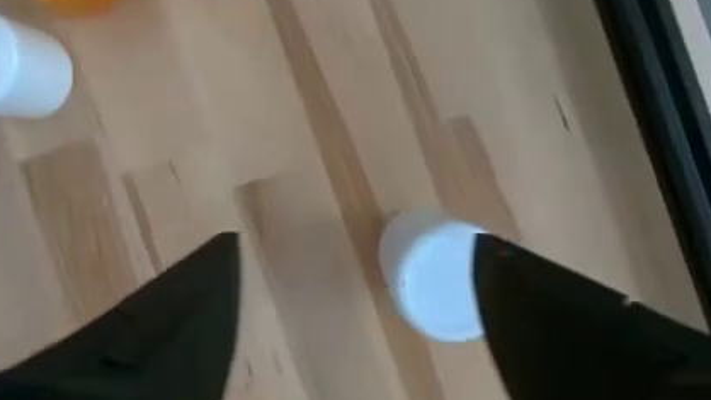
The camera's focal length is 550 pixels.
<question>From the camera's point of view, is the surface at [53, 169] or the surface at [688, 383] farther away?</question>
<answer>surface at [53, 169]</answer>
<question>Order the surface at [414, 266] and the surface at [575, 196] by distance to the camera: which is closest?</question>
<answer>surface at [414, 266]</answer>
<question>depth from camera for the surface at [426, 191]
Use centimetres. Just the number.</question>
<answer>25.3</answer>
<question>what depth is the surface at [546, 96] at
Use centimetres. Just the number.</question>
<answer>25.2</answer>
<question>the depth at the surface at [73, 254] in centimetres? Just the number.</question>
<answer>24.6</answer>
